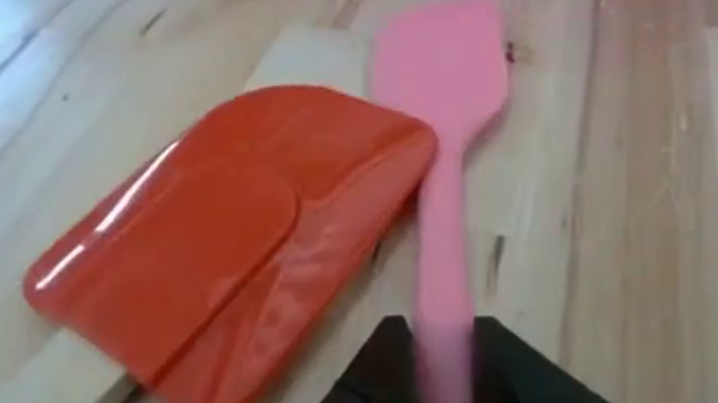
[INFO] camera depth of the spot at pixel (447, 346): 3.1 inches
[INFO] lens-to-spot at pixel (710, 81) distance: 4.3 inches
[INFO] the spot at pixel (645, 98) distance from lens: 4.2 inches
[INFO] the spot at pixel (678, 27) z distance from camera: 4.7 inches
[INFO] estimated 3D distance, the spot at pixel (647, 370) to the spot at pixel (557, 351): 0.5 inches
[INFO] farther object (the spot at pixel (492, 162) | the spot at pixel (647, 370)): the spot at pixel (492, 162)
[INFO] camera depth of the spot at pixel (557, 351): 3.1 inches
